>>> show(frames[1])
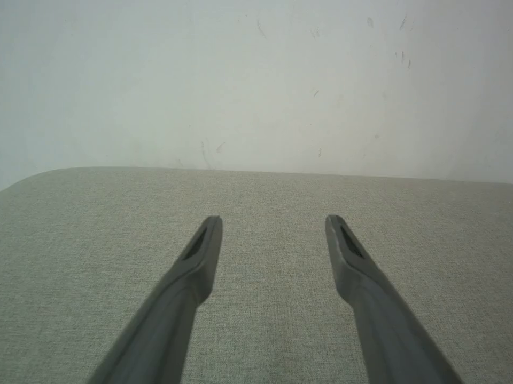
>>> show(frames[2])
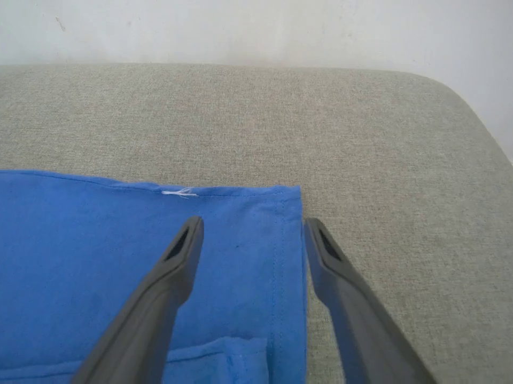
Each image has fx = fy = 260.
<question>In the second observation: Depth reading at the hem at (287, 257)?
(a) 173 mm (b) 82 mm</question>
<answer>(a)</answer>
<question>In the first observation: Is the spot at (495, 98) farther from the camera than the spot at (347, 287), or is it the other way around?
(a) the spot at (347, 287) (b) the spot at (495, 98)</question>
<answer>(b)</answer>
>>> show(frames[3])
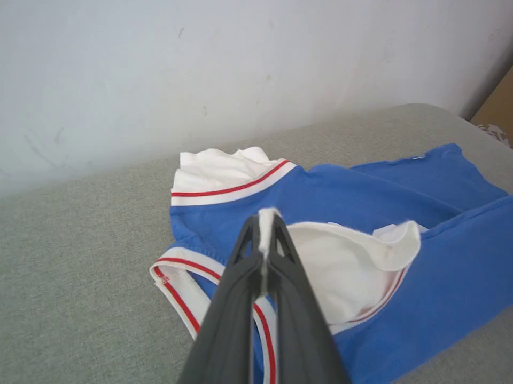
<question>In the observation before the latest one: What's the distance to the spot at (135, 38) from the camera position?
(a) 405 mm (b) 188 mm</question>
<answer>(a)</answer>
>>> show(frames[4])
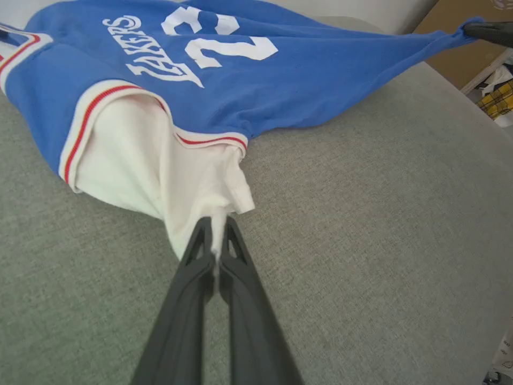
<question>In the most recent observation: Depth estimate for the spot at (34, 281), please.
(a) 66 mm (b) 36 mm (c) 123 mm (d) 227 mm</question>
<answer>(c)</answer>
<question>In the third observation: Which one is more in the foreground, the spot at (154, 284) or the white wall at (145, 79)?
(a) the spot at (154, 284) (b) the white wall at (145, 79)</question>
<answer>(a)</answer>
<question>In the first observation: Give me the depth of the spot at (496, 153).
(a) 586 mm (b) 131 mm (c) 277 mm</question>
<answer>(a)</answer>
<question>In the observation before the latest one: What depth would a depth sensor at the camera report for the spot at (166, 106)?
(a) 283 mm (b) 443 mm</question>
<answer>(b)</answer>
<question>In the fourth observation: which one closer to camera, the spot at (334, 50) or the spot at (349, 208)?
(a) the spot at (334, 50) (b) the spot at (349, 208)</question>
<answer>(b)</answer>
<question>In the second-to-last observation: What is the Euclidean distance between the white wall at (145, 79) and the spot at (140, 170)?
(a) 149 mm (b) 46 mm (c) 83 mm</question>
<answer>(a)</answer>
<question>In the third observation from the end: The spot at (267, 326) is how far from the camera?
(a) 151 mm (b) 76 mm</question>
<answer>(a)</answer>
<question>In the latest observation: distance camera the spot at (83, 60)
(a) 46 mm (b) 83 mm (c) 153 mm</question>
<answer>(c)</answer>
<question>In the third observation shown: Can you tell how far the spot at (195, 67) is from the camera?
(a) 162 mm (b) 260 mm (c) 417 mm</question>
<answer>(c)</answer>
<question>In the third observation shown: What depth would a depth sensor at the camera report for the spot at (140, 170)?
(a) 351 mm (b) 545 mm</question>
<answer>(a)</answer>
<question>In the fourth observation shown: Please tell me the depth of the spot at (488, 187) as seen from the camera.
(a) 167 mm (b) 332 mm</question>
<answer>(b)</answer>
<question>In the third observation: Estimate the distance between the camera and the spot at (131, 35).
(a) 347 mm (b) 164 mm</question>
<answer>(a)</answer>
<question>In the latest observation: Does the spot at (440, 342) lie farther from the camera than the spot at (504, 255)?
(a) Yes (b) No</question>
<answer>(b)</answer>
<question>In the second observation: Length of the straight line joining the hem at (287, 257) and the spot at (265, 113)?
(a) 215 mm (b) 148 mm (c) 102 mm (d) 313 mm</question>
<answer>(b)</answer>
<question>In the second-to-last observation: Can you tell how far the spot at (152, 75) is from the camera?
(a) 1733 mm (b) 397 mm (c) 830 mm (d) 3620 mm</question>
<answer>(b)</answer>
